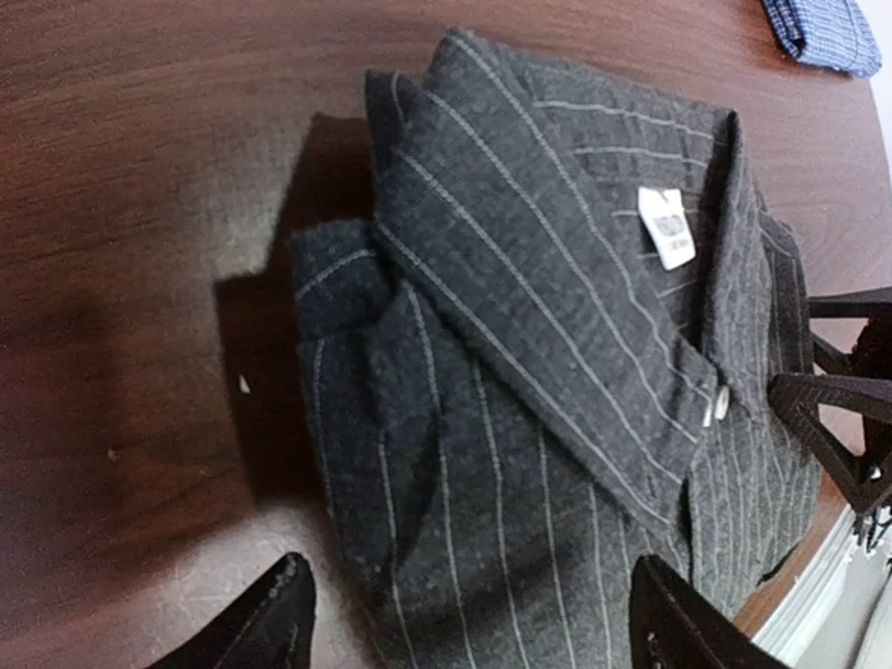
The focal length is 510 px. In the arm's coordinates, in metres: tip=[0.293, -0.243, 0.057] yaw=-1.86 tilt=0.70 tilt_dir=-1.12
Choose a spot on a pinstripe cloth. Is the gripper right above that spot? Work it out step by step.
Pinstripe cloth: at (511, 376)
Spot straight below the gripper: (454, 572)
Offset right in the image ≈ 0.011 m
Offset up in the image ≈ 0.042 m
Image right, in the arm's axes = (cos(yaw), sin(yaw)) = (cos(-1.86), sin(-1.86)) = (-0.285, -0.958)
Image up, in the arm's axes = (-sin(yaw), cos(yaw)) = (0.958, -0.285)
Move = offset right · image right + offset up · image up = 0.011 · (-0.285, -0.958) + 0.042 · (0.958, -0.285) = (0.037, -0.023) m
Goal = tip + move = (0.293, -0.243) + (0.037, -0.023) = (0.330, -0.266) m
Length of the move = √(0.037² + (-0.023)²) = 0.044 m
Lined up (within 0.02 m)? 0.044 ≥ 0.02, so no
